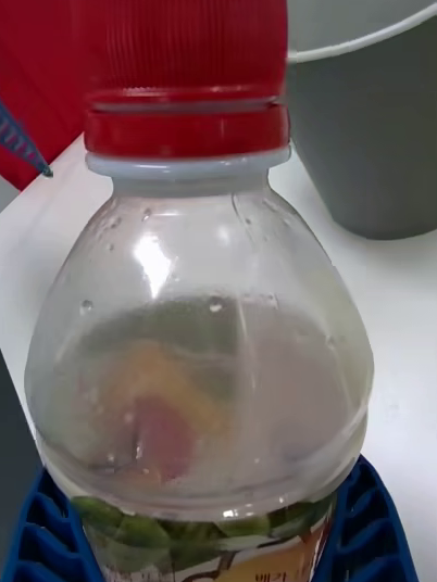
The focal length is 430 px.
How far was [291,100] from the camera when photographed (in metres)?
0.309

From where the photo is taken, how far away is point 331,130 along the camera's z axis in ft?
1.042

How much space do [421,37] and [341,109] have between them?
6.0 centimetres

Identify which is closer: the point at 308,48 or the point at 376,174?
the point at 376,174

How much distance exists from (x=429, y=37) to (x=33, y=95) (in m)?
0.758

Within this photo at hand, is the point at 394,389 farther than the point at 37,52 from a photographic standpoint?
No

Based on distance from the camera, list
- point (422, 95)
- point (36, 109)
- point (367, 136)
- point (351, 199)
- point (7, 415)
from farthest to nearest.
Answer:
point (7, 415) > point (36, 109) > point (351, 199) > point (367, 136) > point (422, 95)

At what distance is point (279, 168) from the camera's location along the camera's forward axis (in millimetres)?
556

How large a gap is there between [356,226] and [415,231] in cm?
5.6

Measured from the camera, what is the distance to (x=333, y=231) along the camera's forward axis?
47.1 centimetres

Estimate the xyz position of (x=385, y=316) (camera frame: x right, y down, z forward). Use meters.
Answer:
(0.153, 0.024, 0.396)

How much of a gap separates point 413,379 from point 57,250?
0.554 meters

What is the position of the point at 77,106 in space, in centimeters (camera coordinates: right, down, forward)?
(-28.0, -36.7, 84.9)

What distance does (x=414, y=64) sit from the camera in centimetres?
26.1

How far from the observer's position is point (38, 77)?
31.16 inches

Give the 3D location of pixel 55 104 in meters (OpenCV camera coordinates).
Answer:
(-0.316, -0.363, 0.826)

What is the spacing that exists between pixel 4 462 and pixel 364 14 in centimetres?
176.0

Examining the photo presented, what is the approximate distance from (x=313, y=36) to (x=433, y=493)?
16.20 inches

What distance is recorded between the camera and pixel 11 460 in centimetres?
156.4

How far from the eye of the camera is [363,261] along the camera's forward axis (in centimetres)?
43.6

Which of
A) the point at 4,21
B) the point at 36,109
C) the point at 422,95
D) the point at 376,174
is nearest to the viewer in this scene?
the point at 422,95

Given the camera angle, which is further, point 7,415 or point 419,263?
point 7,415

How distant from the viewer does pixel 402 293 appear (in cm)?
40.0
